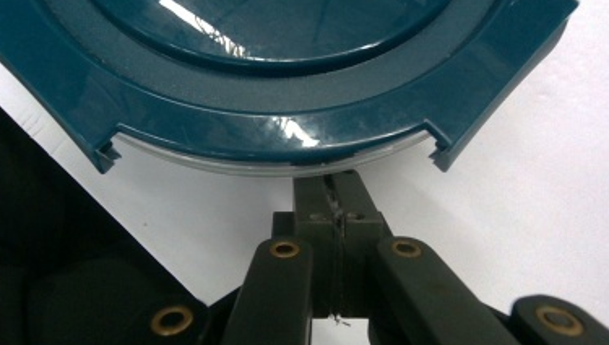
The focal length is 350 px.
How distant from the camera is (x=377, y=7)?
0.09m

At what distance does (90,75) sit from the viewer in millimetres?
73

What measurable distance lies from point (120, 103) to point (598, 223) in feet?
0.57

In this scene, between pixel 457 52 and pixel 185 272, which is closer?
pixel 457 52

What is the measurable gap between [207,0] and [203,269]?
3.62 inches

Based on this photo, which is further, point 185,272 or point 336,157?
point 185,272

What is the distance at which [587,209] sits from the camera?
0.476 feet

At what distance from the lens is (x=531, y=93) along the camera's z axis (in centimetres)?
15.6

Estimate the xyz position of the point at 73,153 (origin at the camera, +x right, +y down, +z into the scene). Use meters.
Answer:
(-0.092, -0.007, 0.137)

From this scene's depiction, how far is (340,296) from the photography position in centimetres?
7.6

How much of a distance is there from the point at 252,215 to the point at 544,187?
119mm

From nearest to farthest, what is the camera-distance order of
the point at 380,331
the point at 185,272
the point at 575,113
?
the point at 380,331 → the point at 185,272 → the point at 575,113

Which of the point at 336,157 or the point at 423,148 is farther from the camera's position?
the point at 423,148

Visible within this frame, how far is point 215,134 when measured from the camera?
2.87 inches

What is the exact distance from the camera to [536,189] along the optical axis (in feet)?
0.48

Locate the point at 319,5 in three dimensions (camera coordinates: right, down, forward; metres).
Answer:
(0.003, -0.040, 0.084)

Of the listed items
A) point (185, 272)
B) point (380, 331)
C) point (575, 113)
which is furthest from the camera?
point (575, 113)

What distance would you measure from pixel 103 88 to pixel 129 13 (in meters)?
0.02

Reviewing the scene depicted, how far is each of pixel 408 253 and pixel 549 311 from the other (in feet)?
0.08

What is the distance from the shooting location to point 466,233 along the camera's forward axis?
0.14 meters

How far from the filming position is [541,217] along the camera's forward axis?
0.470 ft

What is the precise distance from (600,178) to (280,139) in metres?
0.15

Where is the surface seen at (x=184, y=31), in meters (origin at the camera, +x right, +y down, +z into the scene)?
(-0.027, -0.032, 0.079)
